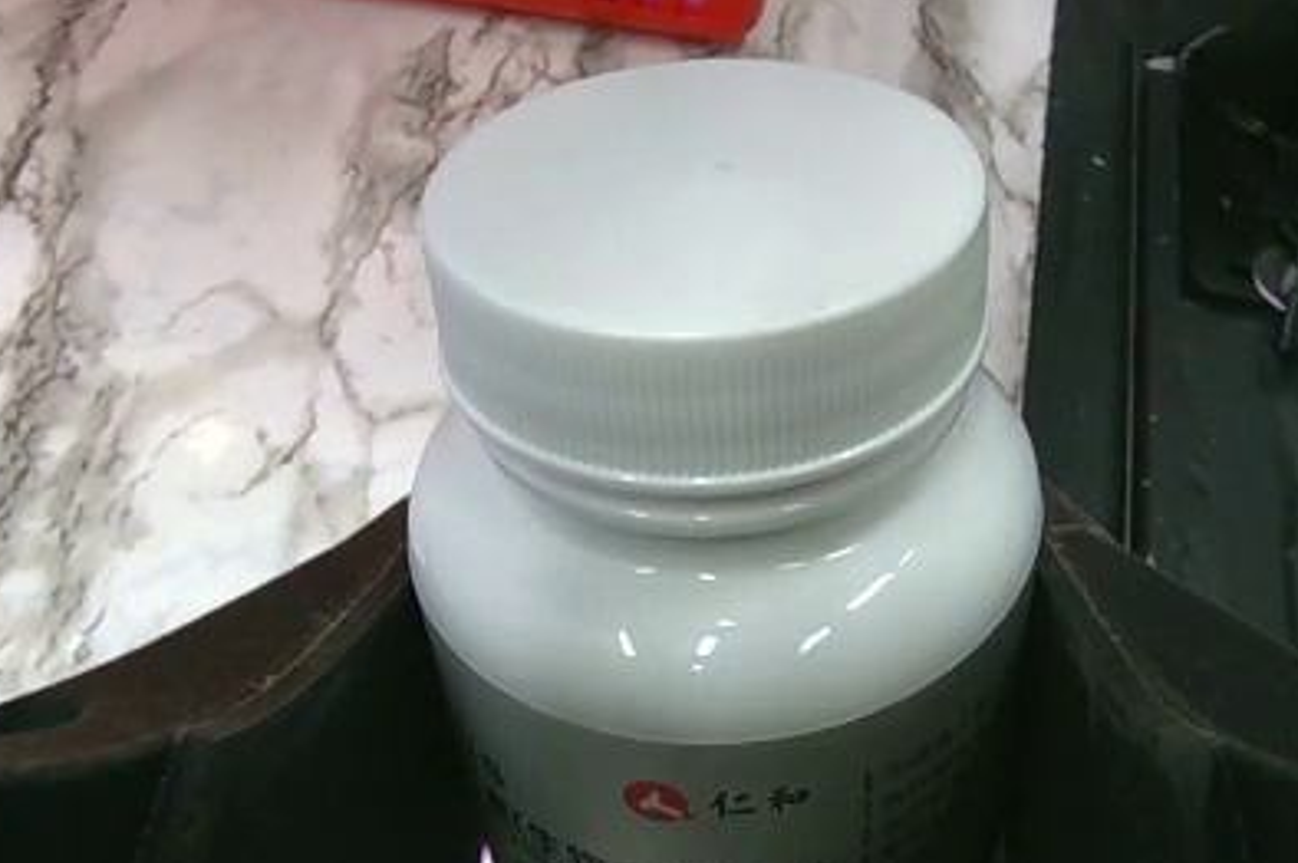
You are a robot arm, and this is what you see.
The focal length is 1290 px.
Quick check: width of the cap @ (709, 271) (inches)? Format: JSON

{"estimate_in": 1.4}

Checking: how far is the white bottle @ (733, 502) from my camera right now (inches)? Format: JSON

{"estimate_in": 3.2}

